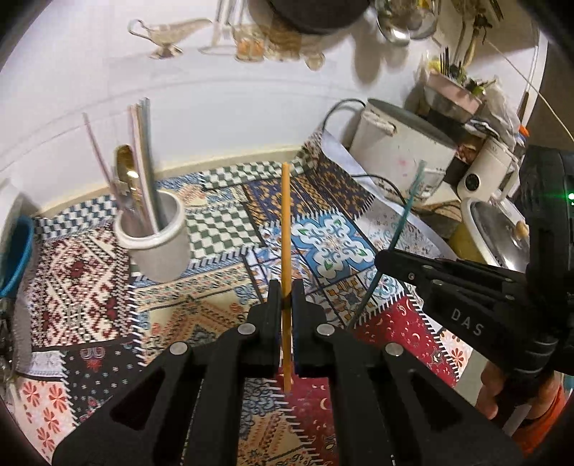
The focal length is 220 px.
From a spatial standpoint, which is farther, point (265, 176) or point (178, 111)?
point (265, 176)

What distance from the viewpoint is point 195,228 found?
329 millimetres

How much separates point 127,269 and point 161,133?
0.784 feet

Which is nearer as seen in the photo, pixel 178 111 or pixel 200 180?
pixel 178 111

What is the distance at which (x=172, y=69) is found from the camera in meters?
0.247

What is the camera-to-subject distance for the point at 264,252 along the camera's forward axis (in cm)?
32.4

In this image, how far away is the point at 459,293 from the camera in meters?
0.087

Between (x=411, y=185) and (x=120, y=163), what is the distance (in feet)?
1.699

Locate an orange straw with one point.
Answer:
[285,222]

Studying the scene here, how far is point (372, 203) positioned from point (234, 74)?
340 mm

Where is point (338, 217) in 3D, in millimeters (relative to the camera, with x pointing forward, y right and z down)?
(416, 98, -26)

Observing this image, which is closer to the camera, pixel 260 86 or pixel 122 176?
pixel 122 176

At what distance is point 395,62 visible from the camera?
1.365ft

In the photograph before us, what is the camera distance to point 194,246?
1.022 ft

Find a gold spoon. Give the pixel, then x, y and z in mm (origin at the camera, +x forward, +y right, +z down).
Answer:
(125, 168), at (211, -200, -78)

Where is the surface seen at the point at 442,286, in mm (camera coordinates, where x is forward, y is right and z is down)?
(97, 86, 30)

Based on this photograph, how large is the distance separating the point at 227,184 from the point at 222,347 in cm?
39.5

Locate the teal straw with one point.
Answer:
[407, 208]

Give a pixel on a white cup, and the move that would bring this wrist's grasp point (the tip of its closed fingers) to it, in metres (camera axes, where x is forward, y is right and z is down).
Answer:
[154,237], offset (0.069, -0.138, -0.028)

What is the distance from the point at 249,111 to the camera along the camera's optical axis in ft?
1.246

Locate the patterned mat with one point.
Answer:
(89,297)

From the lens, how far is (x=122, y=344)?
0.187 metres
